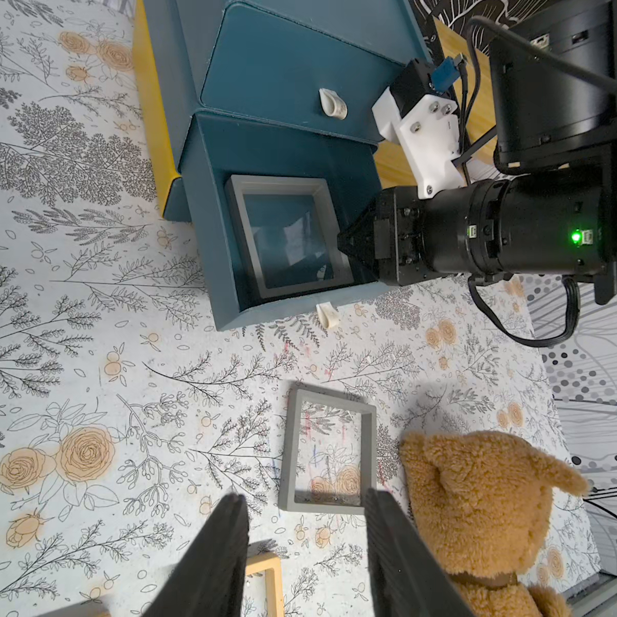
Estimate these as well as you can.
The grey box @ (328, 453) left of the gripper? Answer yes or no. No.
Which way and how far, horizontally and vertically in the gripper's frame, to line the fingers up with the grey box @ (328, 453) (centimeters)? right: 3.1, down: 21.9
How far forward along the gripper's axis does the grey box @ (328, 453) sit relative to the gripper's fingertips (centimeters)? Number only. 21.3
